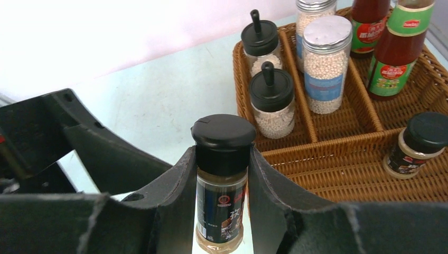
required jaw opening for the black cap at (x=260, y=34) - 6.4 centimetres
the tiny dark jar at (x=422, y=144) camera depth - 22.9 centimetres
